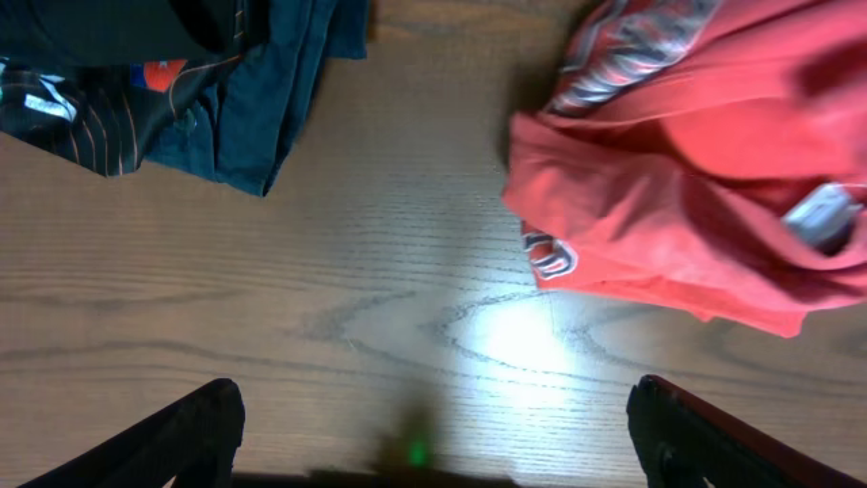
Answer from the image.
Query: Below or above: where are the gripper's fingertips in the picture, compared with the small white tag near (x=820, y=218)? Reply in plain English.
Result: The gripper's fingertips appear below the small white tag near (x=820, y=218) in the picture.
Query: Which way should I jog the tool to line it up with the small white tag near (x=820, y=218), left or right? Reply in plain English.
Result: Easy: right.
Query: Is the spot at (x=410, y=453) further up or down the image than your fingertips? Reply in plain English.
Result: In the image, the spot at (x=410, y=453) appears further down.
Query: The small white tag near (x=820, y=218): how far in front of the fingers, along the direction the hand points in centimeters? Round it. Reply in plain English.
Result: That'd be 16 cm.
